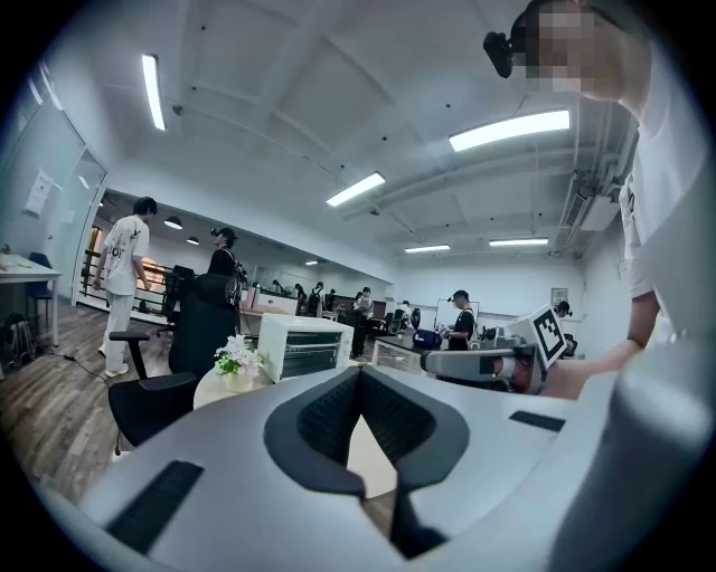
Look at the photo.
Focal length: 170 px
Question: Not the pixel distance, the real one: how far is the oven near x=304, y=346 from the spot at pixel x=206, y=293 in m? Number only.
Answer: 0.65

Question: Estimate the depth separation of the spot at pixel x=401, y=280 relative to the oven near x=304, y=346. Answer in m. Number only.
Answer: 5.03

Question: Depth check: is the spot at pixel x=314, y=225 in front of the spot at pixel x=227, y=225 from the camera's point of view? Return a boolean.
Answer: false

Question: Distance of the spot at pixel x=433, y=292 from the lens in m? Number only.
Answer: 4.95

